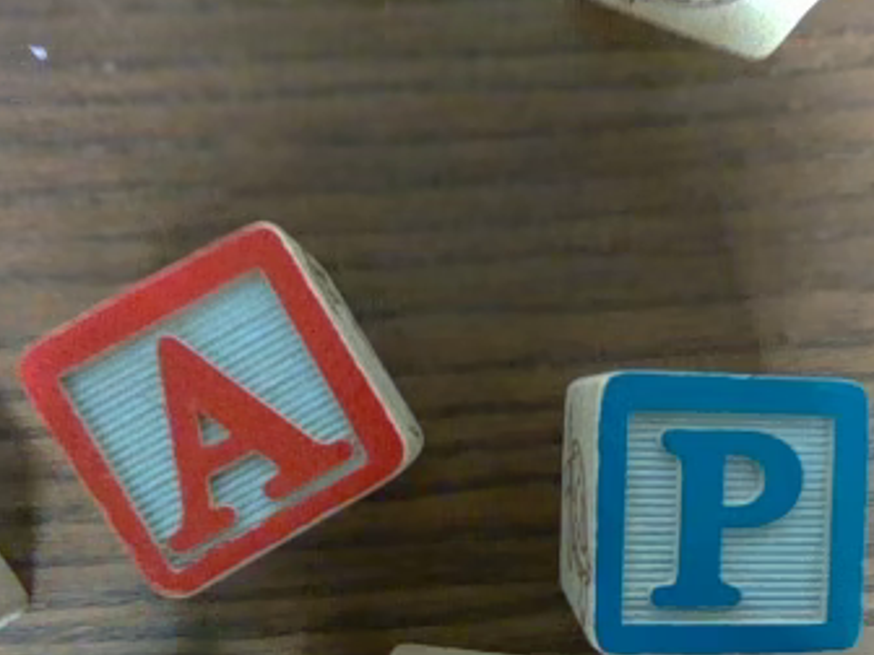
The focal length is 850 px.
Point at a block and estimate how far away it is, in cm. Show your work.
Position in the image: (225, 411)
Opposite edges: (147, 280), (296, 533)
Size in pixels = √((296 − 147)² + (533 − 280)²) = 294 px
Actual size ≈ 2.9 cm
Distance = focal length × actual size / size in pixels = 850 × 2.9 / 294 = 8.4 cm
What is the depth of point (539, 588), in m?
0.118
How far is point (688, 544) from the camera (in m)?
0.089
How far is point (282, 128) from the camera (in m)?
0.113
